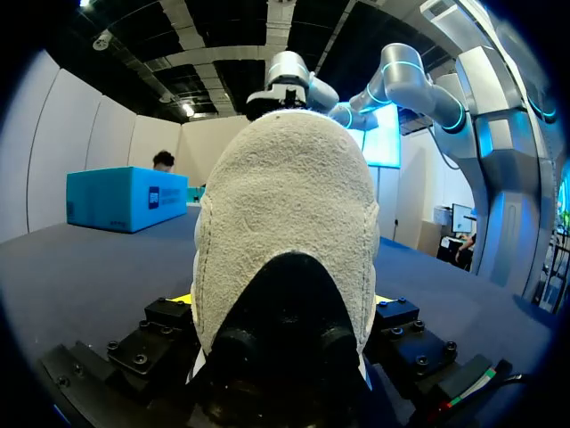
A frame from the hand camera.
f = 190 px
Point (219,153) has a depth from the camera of 234 cm.
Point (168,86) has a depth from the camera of 307 cm.
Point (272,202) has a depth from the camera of 5 cm.
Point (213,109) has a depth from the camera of 439 cm.
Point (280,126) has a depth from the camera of 6 cm.
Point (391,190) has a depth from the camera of 222 cm.
